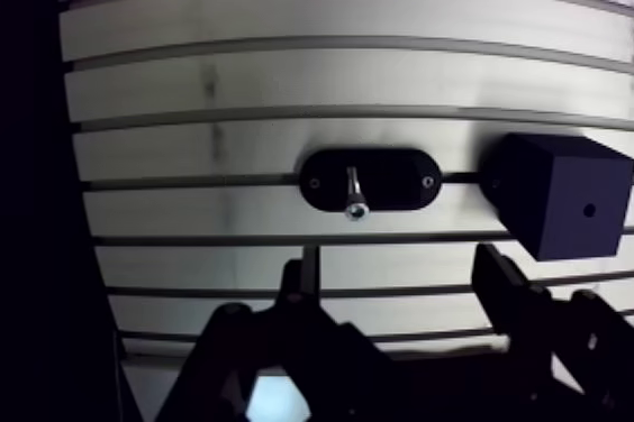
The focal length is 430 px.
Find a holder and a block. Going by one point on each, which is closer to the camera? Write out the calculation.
Holder: at (395, 180), depth ≈ 30.4 cm
Block: at (563, 202), depth ≈ 25.1 cm
Depths: 25.1 < 30.4
Answer: block
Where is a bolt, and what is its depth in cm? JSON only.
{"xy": [351, 193], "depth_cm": 27.4}
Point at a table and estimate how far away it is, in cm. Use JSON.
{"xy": [244, 80], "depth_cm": 29.0}
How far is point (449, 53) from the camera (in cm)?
28.3
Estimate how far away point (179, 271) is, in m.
0.347
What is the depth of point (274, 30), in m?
0.278
